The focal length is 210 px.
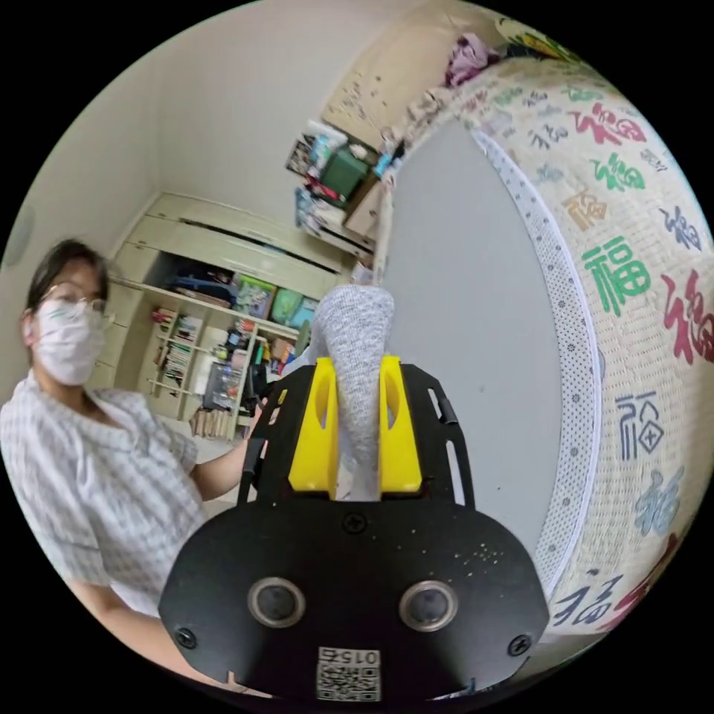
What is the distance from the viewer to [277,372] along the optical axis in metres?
2.148

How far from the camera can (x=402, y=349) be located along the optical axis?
49.8 centimetres
